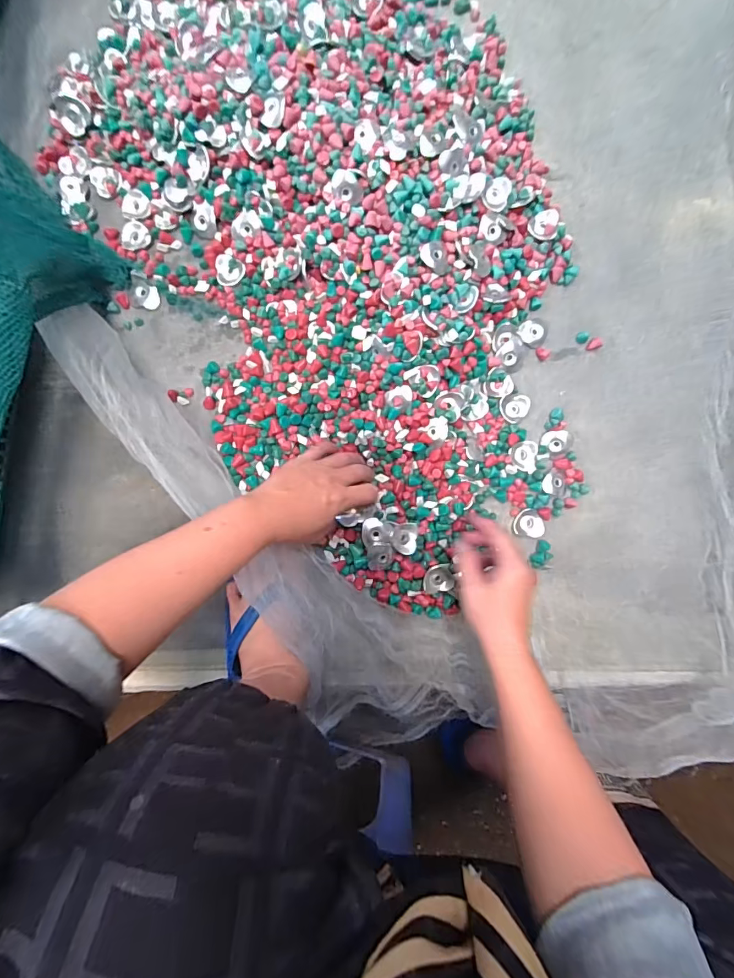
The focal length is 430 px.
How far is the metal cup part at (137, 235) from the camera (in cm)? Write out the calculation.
Endpoints: (133, 219), (133, 251)
Physical span ≈ 3.8 cm
Span in pixels = 251 - 219 = 32 px
Depth = focal length × physical span / span in pixels = 430 × 3.8 / 32 = 51.1 cm
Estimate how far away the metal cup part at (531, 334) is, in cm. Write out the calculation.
Endpoints: (517, 334), (546, 334)
Physical span ≈ 3.6 cm
Span in pixels = 546 - 517 = 29 px
Depth = focal length × physical span / span in pixels = 430 × 3.6 / 29 = 53.4 cm
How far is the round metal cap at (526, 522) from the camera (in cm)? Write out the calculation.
Endpoints: (512, 524), (544, 524)
Physical span ≈ 4.0 cm
Span in pixels = 544 - 512 = 32 px
Depth = focal length × physical span / span in pixels = 430 × 4.0 / 32 = 53.8 cm
